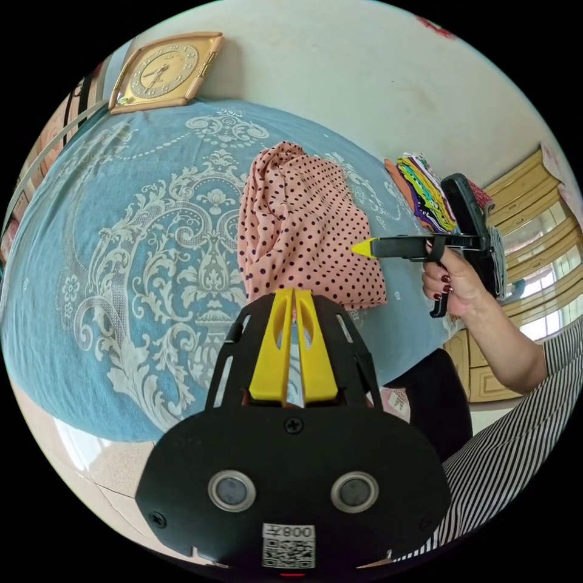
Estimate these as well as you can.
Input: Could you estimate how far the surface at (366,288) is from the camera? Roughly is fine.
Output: It's about 29 cm away.
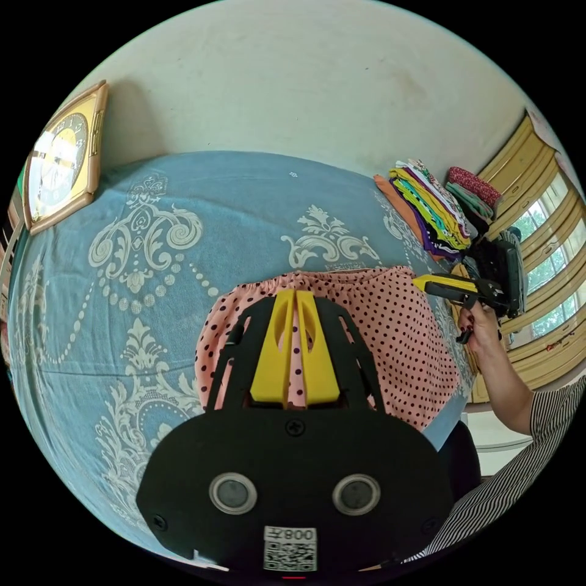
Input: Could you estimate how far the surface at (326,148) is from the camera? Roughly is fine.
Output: It's about 51 cm away.
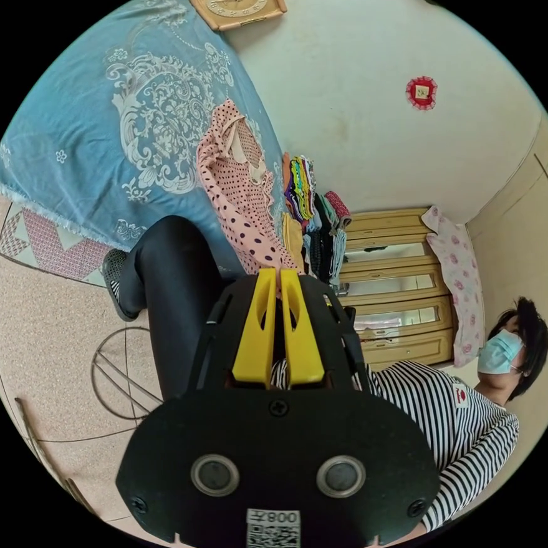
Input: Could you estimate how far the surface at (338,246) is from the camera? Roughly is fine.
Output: It's about 143 cm away.
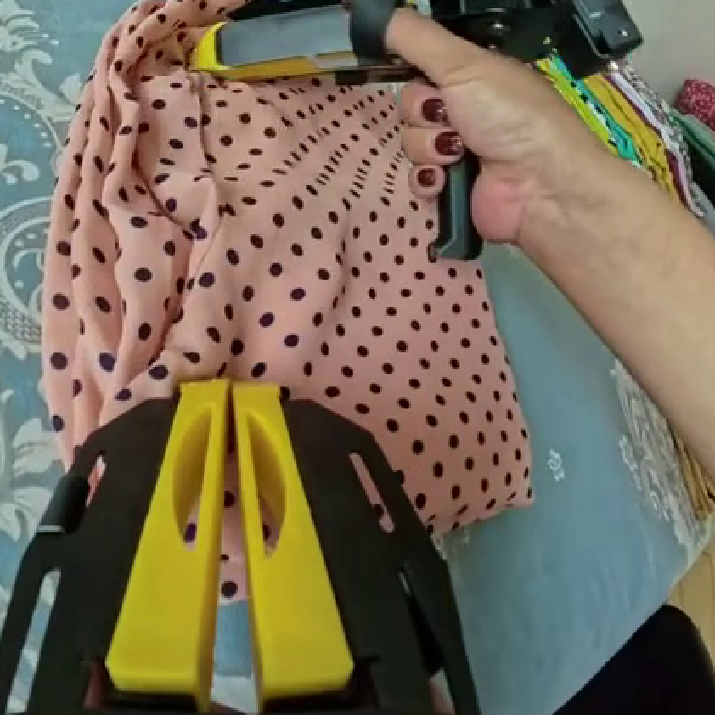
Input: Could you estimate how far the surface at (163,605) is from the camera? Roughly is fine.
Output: It's about 6 cm away.
